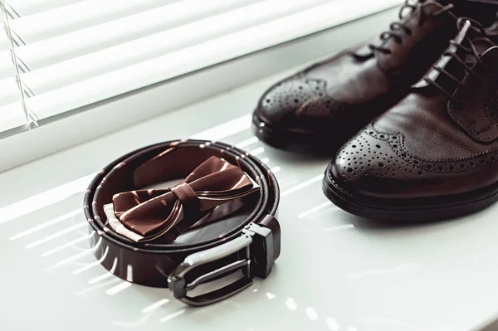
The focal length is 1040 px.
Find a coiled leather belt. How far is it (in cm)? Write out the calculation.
Location: (188, 245)
Opposite edges: (85, 213), (280, 236)
Size in the image = sqrt((280 - 85)^2 + (236 - 213)^2) = 196 px
True size: about 12.1 cm
Distance = focal length * true size / size in the image = 1040 * 12.1 / 196 = 64.2 cm
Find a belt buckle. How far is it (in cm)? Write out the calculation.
Location: (246, 260)
Opposite edges: (173, 295), (279, 236)
Size in the image = sqrt((279 - 173)^2 + (295 - 236)^2) = 121 px
True size: about 7.3 cm
Distance = focal length * true size / size in the image = 1040 * 7.3 / 121 = 62.7 cm
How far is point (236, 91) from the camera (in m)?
0.852
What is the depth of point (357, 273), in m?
0.654
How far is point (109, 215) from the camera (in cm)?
66.1
